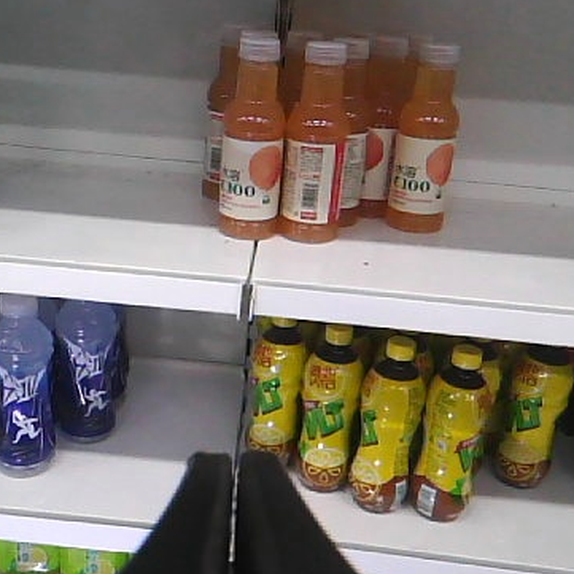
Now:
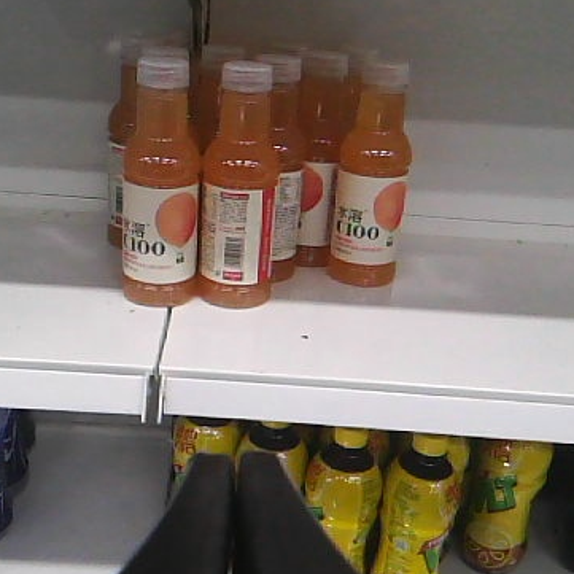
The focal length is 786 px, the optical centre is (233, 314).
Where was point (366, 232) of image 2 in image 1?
[419, 186]
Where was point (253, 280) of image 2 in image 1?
[325, 220]
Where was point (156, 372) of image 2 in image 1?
[248, 282]
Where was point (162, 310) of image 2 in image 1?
[250, 242]
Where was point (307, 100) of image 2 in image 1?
[373, 76]
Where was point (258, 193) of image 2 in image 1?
[331, 147]
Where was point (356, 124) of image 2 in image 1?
[413, 96]
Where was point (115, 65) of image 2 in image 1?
[214, 50]
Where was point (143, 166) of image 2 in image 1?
[241, 124]
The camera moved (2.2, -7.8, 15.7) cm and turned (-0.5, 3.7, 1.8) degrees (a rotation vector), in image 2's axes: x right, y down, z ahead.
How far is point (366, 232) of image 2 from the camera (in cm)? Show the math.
Same point in image 1: (419, 186)
Lens distortion: small
With the camera's turn undone = (419, 186) rotated by (0.5, -3.7, -1.8) degrees = (362, 176)
Disparity in y = 176 − 232 = -56 px
Pixels from centre = 176 − 314 = -138 px
Depth = (focal length × move down − pixels from centre × move ahead) / disparity = (786 × (-7.8) − (-138) × 15.7) / (-56) = (-6130.8 − (-2166.6)) / (-56) = -3964.2 / (-56) = 70.8 cm
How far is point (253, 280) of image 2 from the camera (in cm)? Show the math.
Same point in image 1: (325, 220)
Lens distortion: small
With the camera's turn undone = (325, 220) rotated by (0.5, -3.7, -1.8) degrees = (271, 212)
Disparity in y = 212 − 280 = -68 px
Pixels from centre = 212 − 314 = -102 px
Depth = (focal length × move down − pixels from centre × move ahead) / disparity = (786 × (-7.8) − (-102) × 15.7) / (-68) = (-6130.8 − (-1601.4)) / (-68) = -4529.4 / (-68) = 66.6 cm
